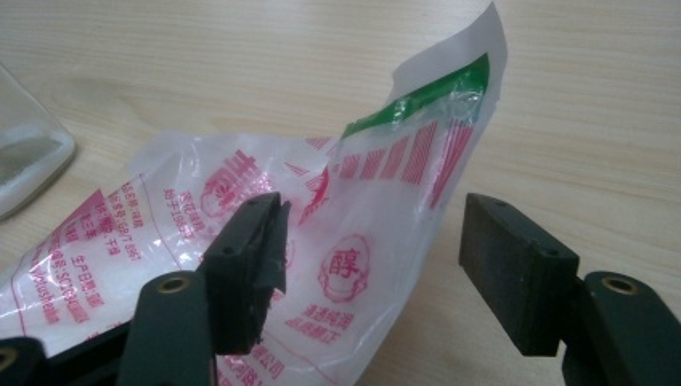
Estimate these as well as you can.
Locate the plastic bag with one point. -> <362, 234>
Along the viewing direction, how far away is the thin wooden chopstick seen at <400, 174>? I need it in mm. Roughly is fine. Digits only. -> no thin wooden chopstick visible
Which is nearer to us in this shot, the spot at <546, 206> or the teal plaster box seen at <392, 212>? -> teal plaster box not visible
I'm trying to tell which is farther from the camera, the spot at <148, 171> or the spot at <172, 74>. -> spot at <172, 74>
